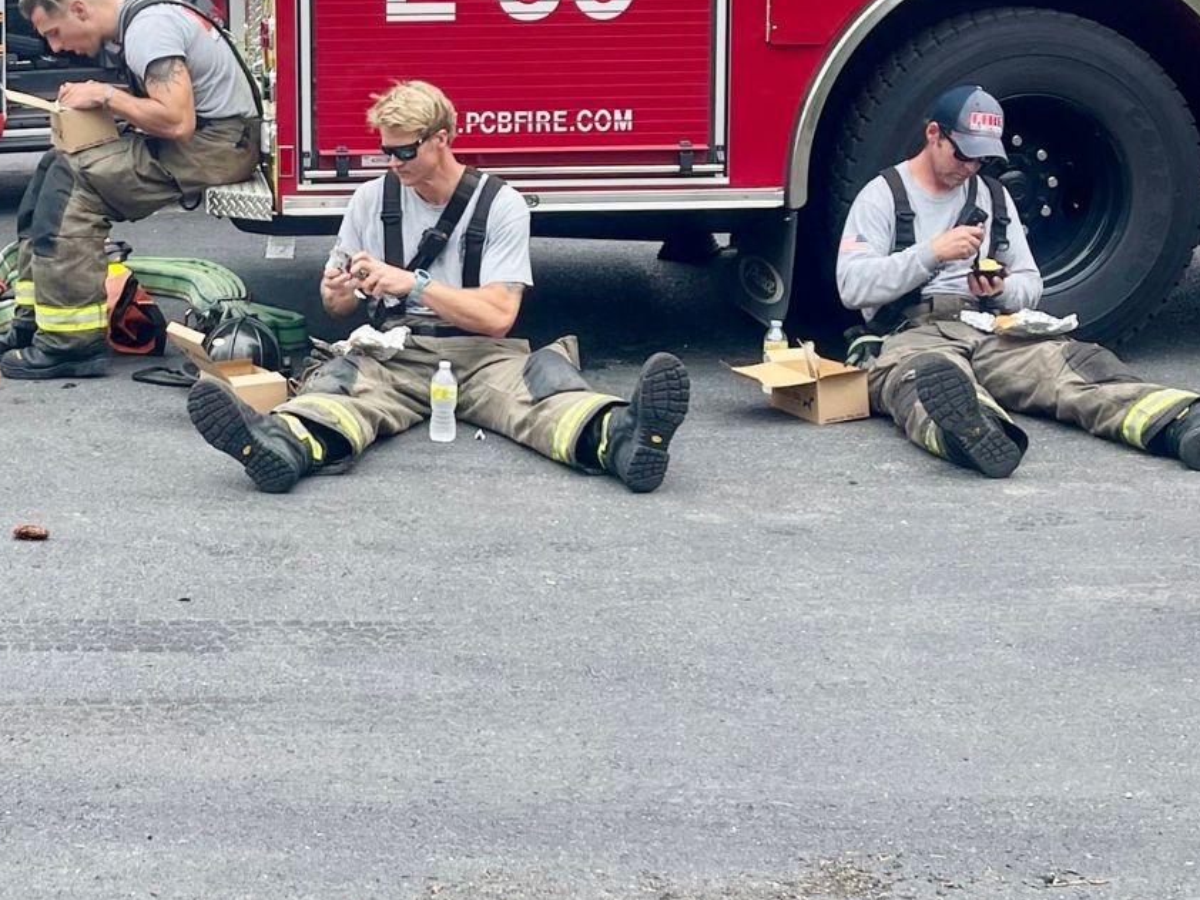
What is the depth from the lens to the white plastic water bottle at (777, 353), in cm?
643.8
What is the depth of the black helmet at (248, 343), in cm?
648.8
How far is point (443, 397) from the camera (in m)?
5.98
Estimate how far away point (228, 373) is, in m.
6.26
